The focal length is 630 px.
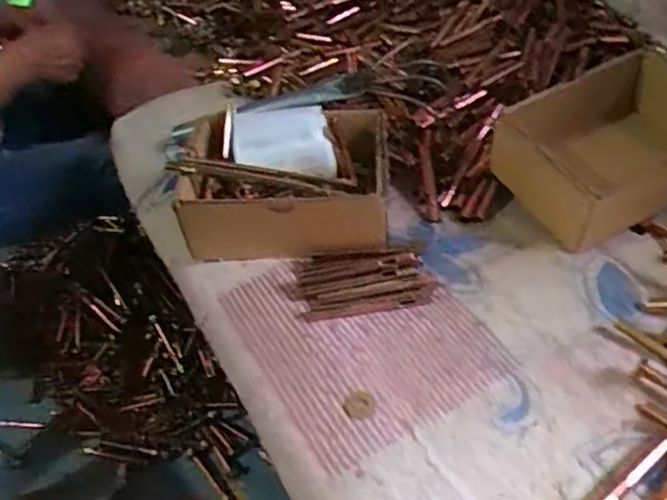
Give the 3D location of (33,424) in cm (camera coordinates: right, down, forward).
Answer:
(-48.8, 28.3, 102.3)

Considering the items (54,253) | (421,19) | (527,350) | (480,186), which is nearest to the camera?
(527,350)

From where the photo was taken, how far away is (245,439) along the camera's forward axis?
3.280 ft

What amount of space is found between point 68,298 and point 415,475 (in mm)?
858

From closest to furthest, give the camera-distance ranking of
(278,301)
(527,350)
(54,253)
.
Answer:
(527,350) → (278,301) → (54,253)

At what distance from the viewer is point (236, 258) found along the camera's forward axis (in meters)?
0.582

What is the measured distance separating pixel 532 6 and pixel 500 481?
0.552 m

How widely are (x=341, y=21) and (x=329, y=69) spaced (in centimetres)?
13.5

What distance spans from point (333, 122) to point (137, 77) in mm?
425

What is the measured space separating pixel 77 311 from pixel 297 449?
2.522ft

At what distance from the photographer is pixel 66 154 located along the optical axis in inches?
35.62

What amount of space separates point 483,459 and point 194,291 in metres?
0.293

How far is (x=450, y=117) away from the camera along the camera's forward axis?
2.177 feet

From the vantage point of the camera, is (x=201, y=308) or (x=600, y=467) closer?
(x=600, y=467)

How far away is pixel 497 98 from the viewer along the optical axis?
0.670 m

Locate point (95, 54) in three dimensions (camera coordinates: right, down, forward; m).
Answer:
(-0.341, -0.280, 0.900)

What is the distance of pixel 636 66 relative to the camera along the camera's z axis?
1.994 ft

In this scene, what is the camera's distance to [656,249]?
56.4 cm

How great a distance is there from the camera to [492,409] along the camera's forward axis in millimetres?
453

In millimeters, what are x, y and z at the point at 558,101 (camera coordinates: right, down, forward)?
(213, -140, 595)

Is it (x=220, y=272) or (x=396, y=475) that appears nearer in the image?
(x=396, y=475)

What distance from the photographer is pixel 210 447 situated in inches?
38.77

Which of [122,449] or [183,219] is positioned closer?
[183,219]
